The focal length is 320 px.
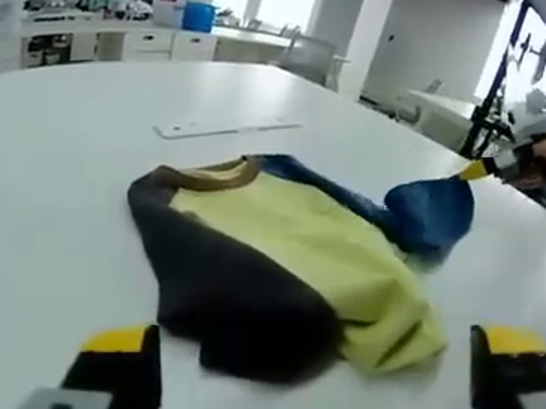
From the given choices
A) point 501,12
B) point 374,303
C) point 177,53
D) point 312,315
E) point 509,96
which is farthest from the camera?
point 501,12

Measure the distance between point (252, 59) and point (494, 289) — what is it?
2.911 m

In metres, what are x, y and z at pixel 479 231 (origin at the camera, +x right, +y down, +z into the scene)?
(0.322, 0.044, 0.420)

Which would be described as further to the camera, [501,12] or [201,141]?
[501,12]

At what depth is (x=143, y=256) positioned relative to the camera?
0.820 feet

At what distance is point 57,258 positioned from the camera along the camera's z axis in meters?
0.221

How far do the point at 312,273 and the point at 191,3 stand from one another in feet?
8.866

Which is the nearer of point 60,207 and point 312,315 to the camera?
point 312,315

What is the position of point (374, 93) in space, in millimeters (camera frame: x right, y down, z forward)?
(1661, -1866, 4873)

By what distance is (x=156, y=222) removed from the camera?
26.2 cm

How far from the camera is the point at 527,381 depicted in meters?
0.057

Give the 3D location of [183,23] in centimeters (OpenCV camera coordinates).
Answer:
(-80.2, -151.9, 229.9)

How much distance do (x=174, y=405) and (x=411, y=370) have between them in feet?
0.562

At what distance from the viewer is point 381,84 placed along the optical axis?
474.0cm

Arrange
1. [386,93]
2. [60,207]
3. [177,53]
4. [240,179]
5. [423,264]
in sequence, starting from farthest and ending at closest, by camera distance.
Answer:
1. [386,93]
2. [177,53]
3. [240,179]
4. [423,264]
5. [60,207]

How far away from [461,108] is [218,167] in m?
2.771

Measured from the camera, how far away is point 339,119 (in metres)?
0.748

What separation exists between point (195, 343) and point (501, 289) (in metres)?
0.347

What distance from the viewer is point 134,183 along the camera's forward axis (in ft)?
1.047

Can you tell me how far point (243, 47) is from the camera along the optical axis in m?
2.623

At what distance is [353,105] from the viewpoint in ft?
3.057

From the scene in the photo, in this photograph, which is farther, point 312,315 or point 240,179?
point 240,179

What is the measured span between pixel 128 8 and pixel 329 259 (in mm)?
6628
